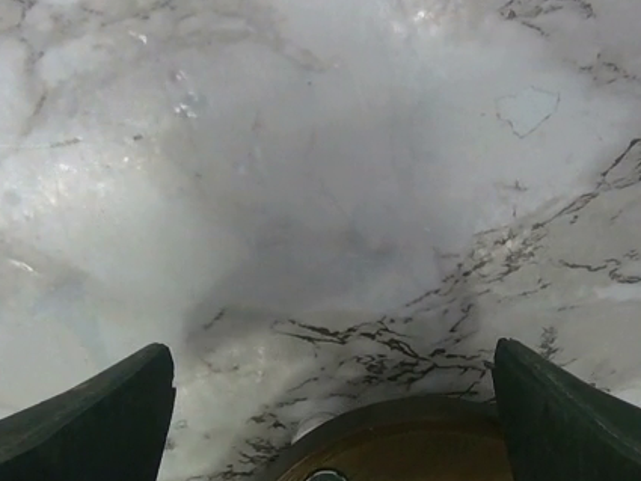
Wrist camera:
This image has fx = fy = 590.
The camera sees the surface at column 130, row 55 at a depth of 0.145 m.
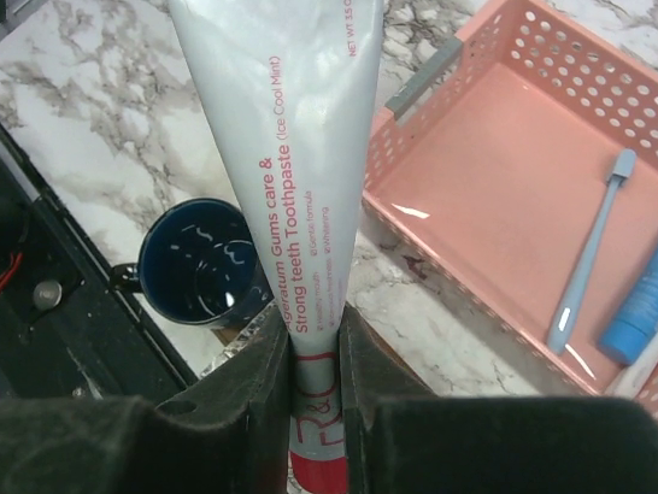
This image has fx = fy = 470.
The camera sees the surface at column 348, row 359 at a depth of 0.097 m.
